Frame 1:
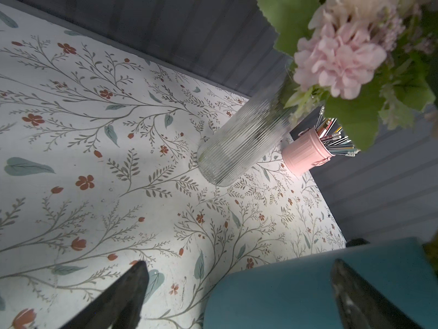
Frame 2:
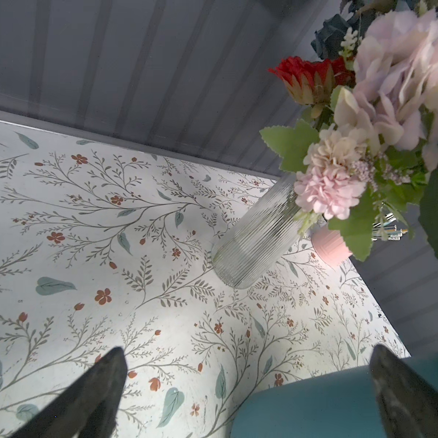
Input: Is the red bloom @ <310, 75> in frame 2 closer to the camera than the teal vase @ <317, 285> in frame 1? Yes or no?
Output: No.
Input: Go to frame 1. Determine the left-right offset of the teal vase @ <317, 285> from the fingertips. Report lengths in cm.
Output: Right 6.1 cm.
